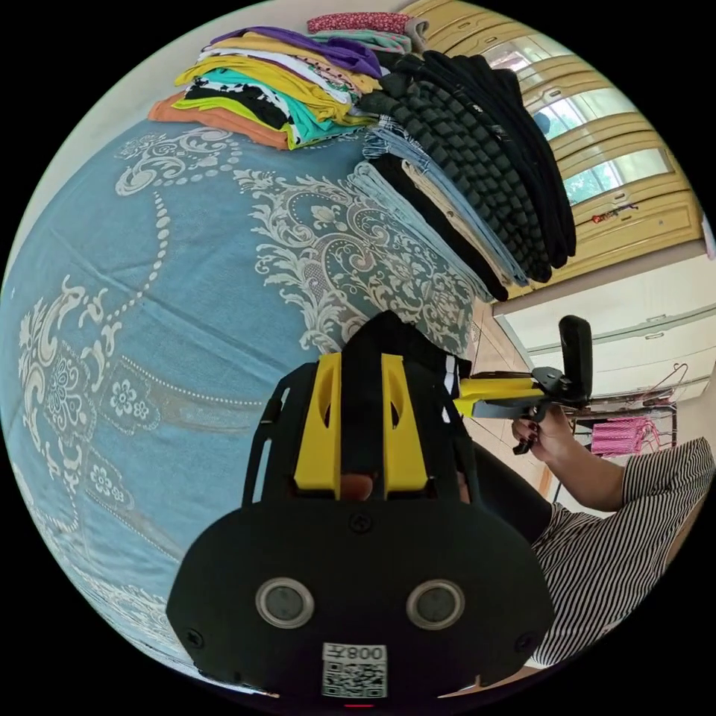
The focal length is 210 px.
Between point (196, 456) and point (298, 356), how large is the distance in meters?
0.172

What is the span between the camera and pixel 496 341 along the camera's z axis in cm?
180.6

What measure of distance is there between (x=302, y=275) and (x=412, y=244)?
0.252 metres

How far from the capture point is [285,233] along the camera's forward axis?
0.264 metres

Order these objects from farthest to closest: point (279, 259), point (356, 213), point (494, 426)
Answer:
1. point (494, 426)
2. point (356, 213)
3. point (279, 259)

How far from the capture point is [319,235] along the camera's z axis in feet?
0.951

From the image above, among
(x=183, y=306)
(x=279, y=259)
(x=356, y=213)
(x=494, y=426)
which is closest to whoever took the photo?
(x=183, y=306)

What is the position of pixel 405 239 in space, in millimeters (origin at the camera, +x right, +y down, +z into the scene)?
(89, -255, 379)

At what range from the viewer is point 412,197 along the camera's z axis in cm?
32.6

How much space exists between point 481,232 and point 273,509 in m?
0.484

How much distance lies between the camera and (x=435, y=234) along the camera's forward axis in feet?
1.231

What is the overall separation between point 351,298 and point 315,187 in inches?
9.38

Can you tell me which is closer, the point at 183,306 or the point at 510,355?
the point at 183,306

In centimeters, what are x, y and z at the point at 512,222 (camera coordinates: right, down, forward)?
(27.9, -26.2, 27.5)

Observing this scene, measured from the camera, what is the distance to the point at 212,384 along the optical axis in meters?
0.201

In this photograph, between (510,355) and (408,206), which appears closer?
(408,206)

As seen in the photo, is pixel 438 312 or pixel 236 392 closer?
pixel 236 392

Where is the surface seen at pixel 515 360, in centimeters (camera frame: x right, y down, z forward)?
(174.7, -4.0, 200.6)

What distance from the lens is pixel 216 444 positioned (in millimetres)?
192

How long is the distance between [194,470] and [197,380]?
0.342 ft

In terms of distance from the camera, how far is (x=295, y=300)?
0.855 ft

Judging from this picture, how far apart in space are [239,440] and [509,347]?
8.116 ft

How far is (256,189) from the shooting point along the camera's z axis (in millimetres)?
248
